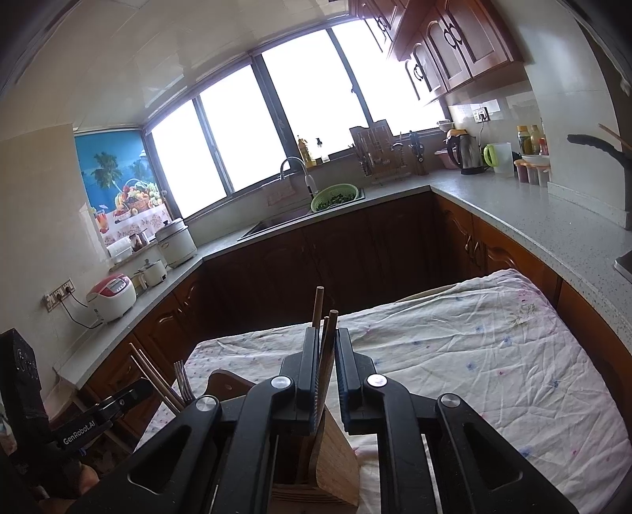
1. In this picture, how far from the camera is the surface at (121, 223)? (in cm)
Approximately 145.3 cm.
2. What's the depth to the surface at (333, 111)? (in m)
About 1.602 m.
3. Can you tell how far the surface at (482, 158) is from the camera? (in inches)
That's 39.5 in.
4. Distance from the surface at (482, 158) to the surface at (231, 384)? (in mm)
Close to 1448 mm.
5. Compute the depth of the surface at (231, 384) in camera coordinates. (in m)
Around 0.168 m.
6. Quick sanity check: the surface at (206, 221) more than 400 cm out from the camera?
No
